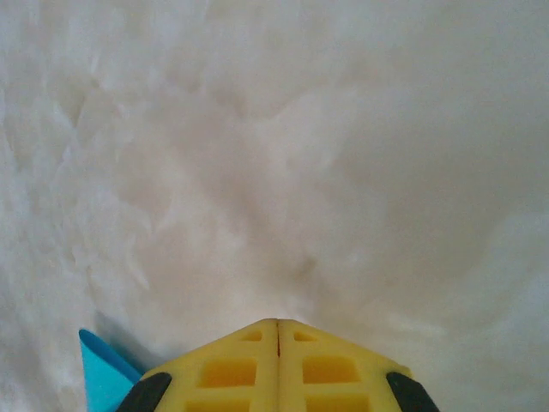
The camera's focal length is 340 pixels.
Q: Tell me if the surface at <137, 234> is nearer to the camera than 4in. Return a boolean.
A: false
Q: If I'm looking through this camera, how far away is the surface at <234, 95>?
A: 4.2in
Q: Camera-to-surface at <190, 85> range?
A: 4.6in
Q: Which of the two, the surface at <261, 199> or the surface at <471, 283>, is further from the camera?
A: the surface at <261, 199>
Q: Estimate depth: the surface at <475, 139>.
A: 2.7in
Q: Is the surface at <14, 173> less than 20in out from the lens? Return a boolean.
A: true
Q: How far does the surface at <471, 283> sit from the surface at <14, 173>?
A: 10.8in
